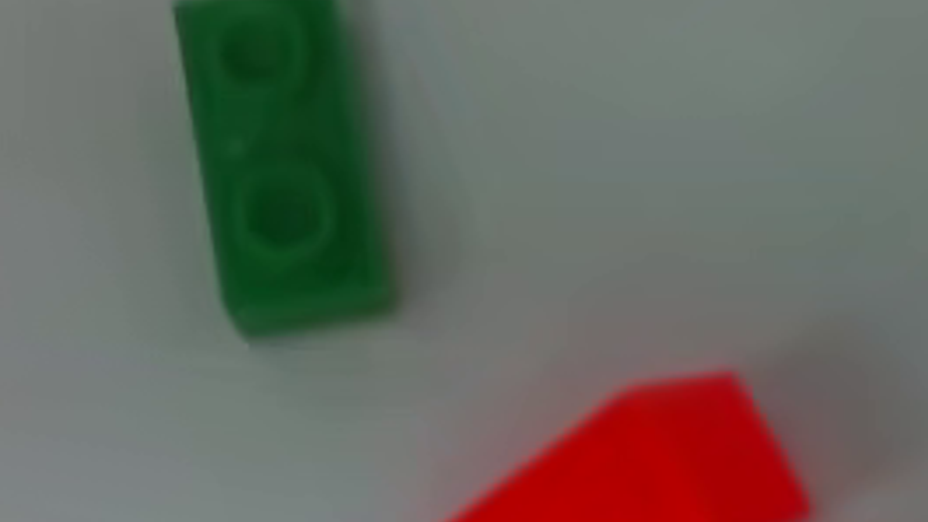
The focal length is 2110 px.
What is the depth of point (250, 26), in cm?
20.6
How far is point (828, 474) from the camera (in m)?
0.21
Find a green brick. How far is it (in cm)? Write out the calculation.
Pixel: (271, 71)
Opposite edges: (200, 170), (366, 142)
Size in the image = sqrt((366 - 200)^2 + (170 - 142)^2) = 168 px
Actual size: about 1.6 cm
Distance from the camera = focal length * actual size / size in the image = 2110 * 1.6 / 168 = 20.1 cm
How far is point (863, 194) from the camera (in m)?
0.21
